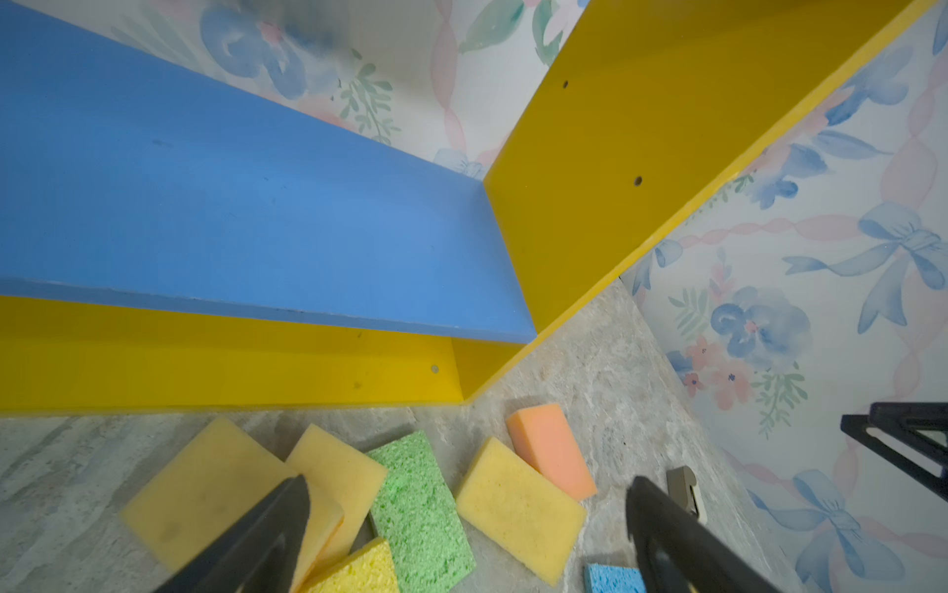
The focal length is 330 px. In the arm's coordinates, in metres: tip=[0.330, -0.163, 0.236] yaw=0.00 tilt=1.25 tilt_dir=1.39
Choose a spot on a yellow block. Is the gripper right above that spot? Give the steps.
Yellow block: pixel (337, 470)
Going straight down, the gripper lands at: (328, 575)
Error right in the picture ≈ -0.009 m, ignoring height (the point only appears right of the landing spot because of the viewpoint)
Error up in the picture ≈ 0.060 m
Picture right, in the arm's axes = (cos(yaw), sin(yaw)) = (cos(0.00), sin(0.00)) = (1.000, 0.000)
Picture up, in the arm's axes = (-sin(yaw), cos(yaw)) = (0.000, 1.000)
Move = error right * picture right + error up * picture up = -0.009 * (1.000, 0.000) + 0.060 * (0.000, 1.000) = (-0.009, 0.060) m
Goal = tip + move = (0.330, -0.163) + (-0.009, 0.060) = (0.321, -0.103) m
Length of the move = sqrt((-0.009)^2 + 0.060^2) = 0.061 m
Lined up (within 0.02 m)? 0.061 >= 0.02, so no
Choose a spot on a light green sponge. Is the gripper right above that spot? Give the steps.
Light green sponge: pixel (416, 520)
Going straight down, the gripper lands at: (328, 575)
Error right in the picture ≈ 0.065 m
Error up in the picture ≈ 0.039 m
Picture right, in the arm's axes = (cos(yaw), sin(yaw)) = (cos(0.00), sin(0.00)) = (1.000, 0.000)
Picture up, in the arm's axes = (-sin(yaw), cos(yaw)) = (0.000, 1.000)
Move = error right * picture right + error up * picture up = 0.065 * (1.000, 0.000) + 0.039 * (0.000, 1.000) = (0.065, 0.039) m
Goal = tip + move = (0.330, -0.163) + (0.065, 0.039) = (0.395, -0.124) m
Length of the move = sqrt(0.065^2 + 0.039^2) = 0.076 m
Lined up (within 0.02 m)? 0.076 >= 0.02, so no
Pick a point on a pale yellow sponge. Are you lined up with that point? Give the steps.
Pale yellow sponge: pixel (511, 503)
Going straight down, the gripper lands at: (328, 575)
Error right in the picture ≈ 0.154 m
Error up in the picture ≈ 0.057 m
Picture right, in the arm's axes = (cos(yaw), sin(yaw)) = (cos(0.00), sin(0.00)) = (1.000, 0.000)
Picture up, in the arm's axes = (-sin(yaw), cos(yaw)) = (0.000, 1.000)
Move = error right * picture right + error up * picture up = 0.154 * (1.000, 0.000) + 0.057 * (0.000, 1.000) = (0.154, 0.057) m
Goal = tip + move = (0.330, -0.163) + (0.154, 0.057) = (0.484, -0.106) m
Length of the move = sqrt(0.154^2 + 0.057^2) = 0.164 m
Lined up (within 0.02 m)? 0.164 >= 0.02, so no
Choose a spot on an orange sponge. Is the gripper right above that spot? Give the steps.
Orange sponge: pixel (541, 435)
Going straight down, the gripper lands at: (328, 575)
Error right in the picture ≈ 0.204 m
Error up in the picture ≈ 0.127 m
Picture right, in the arm's axes = (cos(yaw), sin(yaw)) = (cos(0.00), sin(0.00)) = (1.000, 0.000)
Picture up, in the arm's axes = (-sin(yaw), cos(yaw)) = (0.000, 1.000)
Move = error right * picture right + error up * picture up = 0.204 * (1.000, 0.000) + 0.127 * (0.000, 1.000) = (0.204, 0.127) m
Goal = tip + move = (0.330, -0.163) + (0.204, 0.127) = (0.534, -0.036) m
Length of the move = sqrt(0.204^2 + 0.127^2) = 0.240 m
Lined up (within 0.02 m)? 0.240 >= 0.02, so no
